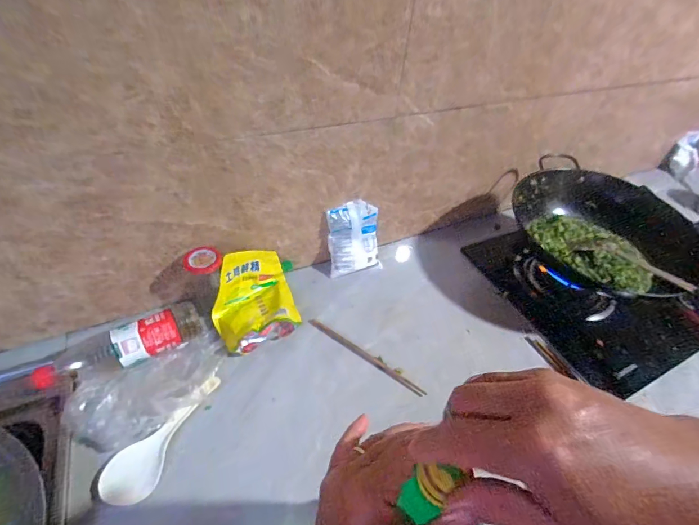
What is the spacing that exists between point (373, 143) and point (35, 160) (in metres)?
0.48

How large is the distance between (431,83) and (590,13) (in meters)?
0.36

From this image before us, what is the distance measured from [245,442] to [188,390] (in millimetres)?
115

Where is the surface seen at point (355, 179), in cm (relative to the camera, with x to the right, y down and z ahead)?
(1.1, -15.8, 67.0)

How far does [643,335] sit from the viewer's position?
0.65 m

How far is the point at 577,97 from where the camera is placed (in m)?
0.83

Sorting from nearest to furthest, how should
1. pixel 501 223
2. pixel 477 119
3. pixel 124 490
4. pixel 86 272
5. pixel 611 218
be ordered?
pixel 124 490
pixel 86 272
pixel 477 119
pixel 611 218
pixel 501 223

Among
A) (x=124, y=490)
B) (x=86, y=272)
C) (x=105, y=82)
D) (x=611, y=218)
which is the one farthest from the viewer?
(x=611, y=218)

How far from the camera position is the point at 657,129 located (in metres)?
1.20

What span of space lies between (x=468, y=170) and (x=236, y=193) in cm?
52.7

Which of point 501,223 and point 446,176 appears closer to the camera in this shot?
point 446,176

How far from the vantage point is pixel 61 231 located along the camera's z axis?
500 millimetres

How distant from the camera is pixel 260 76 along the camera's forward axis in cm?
47.6

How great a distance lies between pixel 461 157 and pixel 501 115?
0.12 metres

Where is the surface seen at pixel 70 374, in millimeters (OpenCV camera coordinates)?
(-419, 168, 524)

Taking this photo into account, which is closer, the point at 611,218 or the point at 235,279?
the point at 235,279

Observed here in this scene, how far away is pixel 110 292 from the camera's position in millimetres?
598

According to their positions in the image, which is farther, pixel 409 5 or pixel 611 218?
pixel 611 218

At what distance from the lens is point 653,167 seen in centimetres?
130.2

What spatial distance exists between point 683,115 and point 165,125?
1.70 meters

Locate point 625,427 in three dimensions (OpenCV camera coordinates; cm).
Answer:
(13.1, 7.8, 16.6)

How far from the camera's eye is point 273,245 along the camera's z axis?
686 mm

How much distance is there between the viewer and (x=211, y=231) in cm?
60.2
